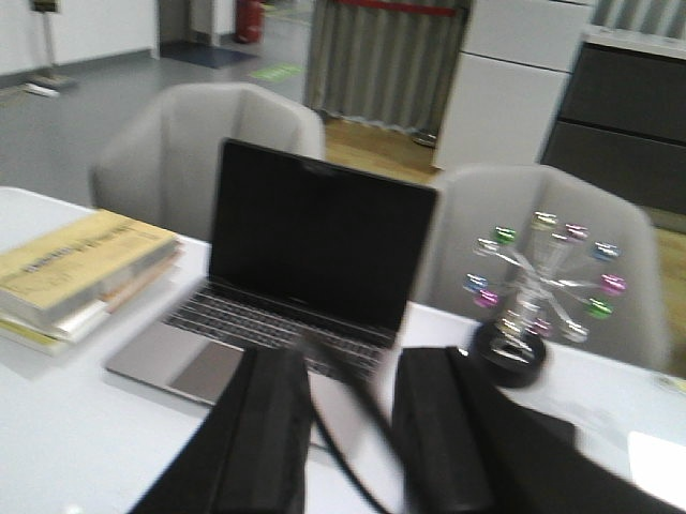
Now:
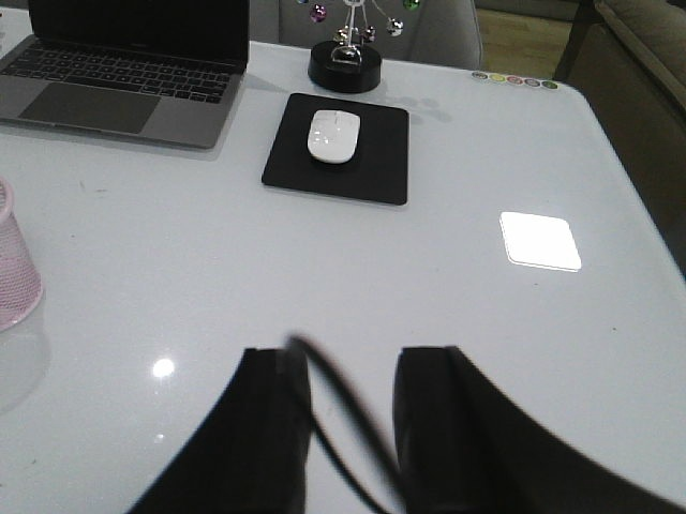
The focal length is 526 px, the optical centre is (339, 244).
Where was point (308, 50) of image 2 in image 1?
[467, 323]
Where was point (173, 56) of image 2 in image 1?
[329, 317]
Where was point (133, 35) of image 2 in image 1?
[295, 292]
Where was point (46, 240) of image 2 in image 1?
out of view
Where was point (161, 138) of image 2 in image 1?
hidden
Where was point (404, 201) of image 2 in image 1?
out of view
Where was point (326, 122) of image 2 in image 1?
hidden
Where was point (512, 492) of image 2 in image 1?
on the gripper
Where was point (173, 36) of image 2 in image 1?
[333, 299]
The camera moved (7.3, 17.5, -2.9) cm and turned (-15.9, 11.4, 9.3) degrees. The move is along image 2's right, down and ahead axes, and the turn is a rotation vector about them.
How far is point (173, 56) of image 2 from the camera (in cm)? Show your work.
In image 1: (329, 317)
Lens distortion: small
Without the rotation = (329, 317) rotated by (15.9, -11.4, -9.3) degrees = (223, 180)
Parallax in y = 180 - 56 = 124 px
Pixels from centre = 180 - 244 = -64 px
Depth = (focal length · move down - pixels from centre · move ahead) / parallax = (526 · 17.5 - (-64) · (-2.9)) / 124 = (9205 - 185.6) / 124 = 9019.4 / 124 = 72.7 cm
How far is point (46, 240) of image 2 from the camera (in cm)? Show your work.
In image 1: out of view, so can't triangulate
Depth ≈ 48.7 cm
